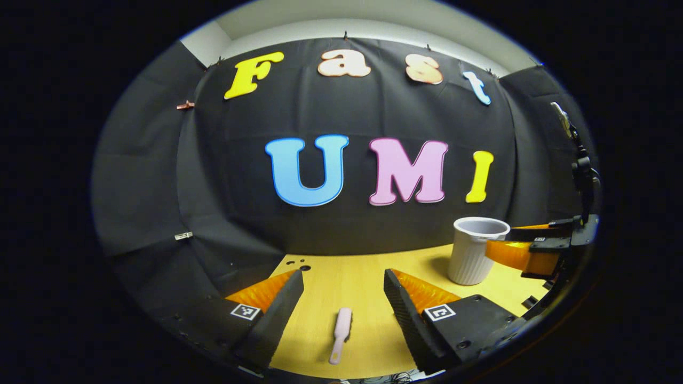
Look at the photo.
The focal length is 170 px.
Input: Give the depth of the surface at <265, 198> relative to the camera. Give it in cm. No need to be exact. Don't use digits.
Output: Sixty-four centimetres
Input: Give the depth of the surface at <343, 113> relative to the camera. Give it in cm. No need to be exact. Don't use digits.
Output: Fifty-five centimetres
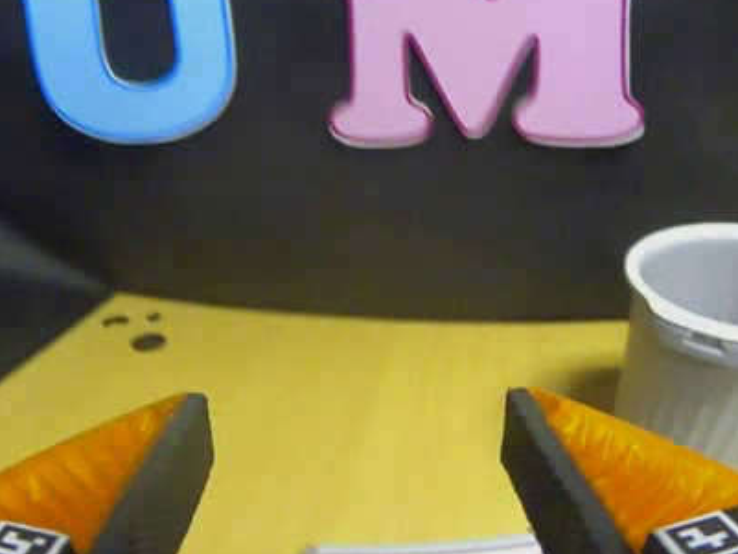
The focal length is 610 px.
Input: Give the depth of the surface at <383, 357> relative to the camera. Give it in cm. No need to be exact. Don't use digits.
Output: Sixty-two centimetres
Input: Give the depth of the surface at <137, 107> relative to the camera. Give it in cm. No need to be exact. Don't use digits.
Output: Fifty-eight centimetres
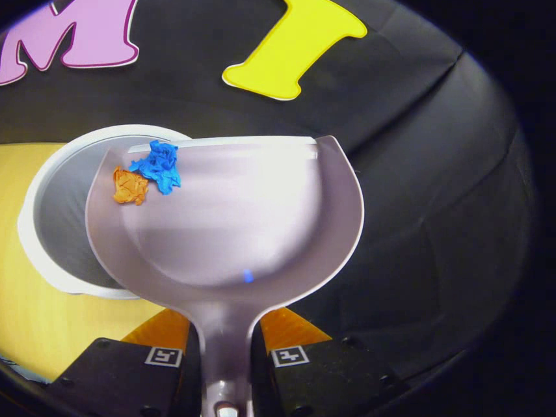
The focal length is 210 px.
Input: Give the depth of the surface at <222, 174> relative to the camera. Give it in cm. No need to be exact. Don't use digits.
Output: Seventeen centimetres
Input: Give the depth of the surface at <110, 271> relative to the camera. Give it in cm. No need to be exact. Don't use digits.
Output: Nine centimetres
